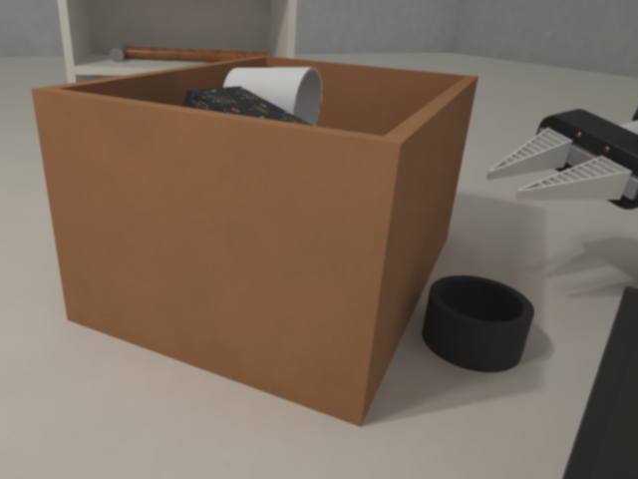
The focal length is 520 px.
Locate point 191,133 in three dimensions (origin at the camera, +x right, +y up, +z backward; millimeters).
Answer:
(-89, 75, -359)

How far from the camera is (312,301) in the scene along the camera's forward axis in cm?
37.3

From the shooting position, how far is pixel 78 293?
470 mm

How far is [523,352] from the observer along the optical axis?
0.506 meters

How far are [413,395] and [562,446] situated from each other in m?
0.113

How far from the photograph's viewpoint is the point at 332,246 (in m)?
0.350

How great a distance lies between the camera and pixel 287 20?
0.980m

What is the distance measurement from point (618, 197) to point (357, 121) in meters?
0.328

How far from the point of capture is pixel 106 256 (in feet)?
1.436

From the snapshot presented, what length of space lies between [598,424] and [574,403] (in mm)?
231

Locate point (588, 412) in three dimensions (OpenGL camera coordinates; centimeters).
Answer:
(12.1, -7.8, -24.0)

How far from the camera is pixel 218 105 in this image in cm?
45.9

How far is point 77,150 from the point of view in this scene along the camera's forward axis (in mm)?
405

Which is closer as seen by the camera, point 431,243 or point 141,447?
point 141,447

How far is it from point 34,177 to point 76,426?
0.623 meters

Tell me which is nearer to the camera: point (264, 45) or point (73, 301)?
point (73, 301)

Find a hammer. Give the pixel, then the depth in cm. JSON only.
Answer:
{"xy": [178, 54], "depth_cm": 104.8}

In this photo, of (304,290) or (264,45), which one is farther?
(264,45)
